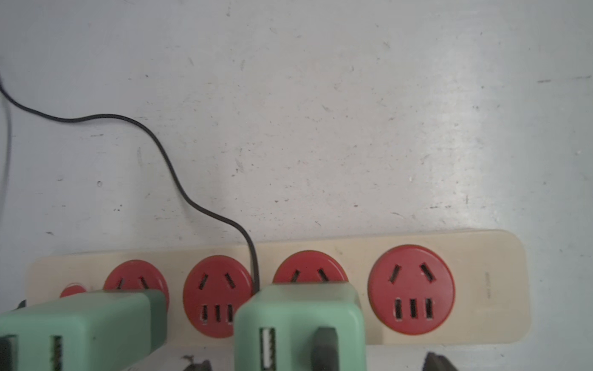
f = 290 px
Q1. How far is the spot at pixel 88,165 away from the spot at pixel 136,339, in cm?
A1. 11.4 centimetres

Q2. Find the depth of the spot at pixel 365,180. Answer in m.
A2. 0.158 metres

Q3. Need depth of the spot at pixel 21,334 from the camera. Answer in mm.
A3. 99 millimetres

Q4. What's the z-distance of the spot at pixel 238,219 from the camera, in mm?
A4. 163 millimetres

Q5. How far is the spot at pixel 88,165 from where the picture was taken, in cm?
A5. 17.8 centimetres

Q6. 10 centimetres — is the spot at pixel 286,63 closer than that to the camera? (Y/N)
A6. N

